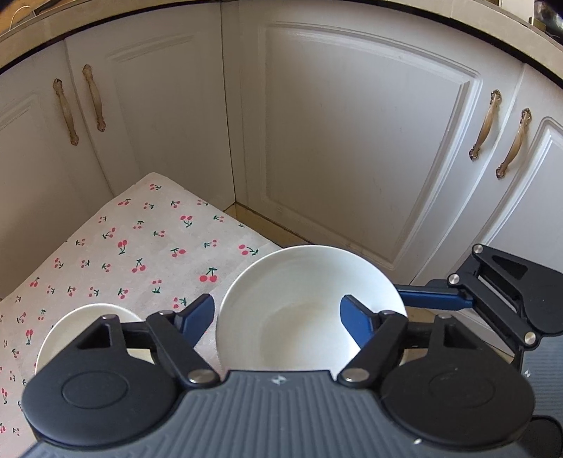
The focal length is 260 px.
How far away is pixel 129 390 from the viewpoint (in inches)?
1.95

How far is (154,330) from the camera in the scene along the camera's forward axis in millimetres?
79

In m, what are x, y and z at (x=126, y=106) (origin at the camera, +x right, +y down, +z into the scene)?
(-0.303, -0.258, 0.411)

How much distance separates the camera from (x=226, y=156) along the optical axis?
2.478ft

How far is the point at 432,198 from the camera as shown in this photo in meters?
0.47

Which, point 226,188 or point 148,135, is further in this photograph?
point 226,188

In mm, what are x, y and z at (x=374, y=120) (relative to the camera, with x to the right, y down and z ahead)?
(183, -222, 442)

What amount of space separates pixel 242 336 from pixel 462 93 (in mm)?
461

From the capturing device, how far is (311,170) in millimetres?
626

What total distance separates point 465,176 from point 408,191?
13.2 cm

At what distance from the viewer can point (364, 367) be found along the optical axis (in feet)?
0.20

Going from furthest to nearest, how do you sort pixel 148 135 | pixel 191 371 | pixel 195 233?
pixel 148 135 > pixel 195 233 > pixel 191 371

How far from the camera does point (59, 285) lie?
19.4 centimetres

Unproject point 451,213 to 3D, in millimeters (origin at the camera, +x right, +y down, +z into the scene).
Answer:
(350, -48, 446)

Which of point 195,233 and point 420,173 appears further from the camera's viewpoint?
point 420,173

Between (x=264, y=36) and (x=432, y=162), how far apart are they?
43.2 cm

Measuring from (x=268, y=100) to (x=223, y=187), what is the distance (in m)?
0.35

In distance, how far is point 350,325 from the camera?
0.398 feet

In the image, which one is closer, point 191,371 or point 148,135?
point 191,371

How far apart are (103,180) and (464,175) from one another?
0.72 meters

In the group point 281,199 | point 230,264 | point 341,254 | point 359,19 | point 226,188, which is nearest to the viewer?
point 341,254

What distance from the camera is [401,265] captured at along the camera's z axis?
24.64 inches

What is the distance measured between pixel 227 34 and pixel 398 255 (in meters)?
0.69
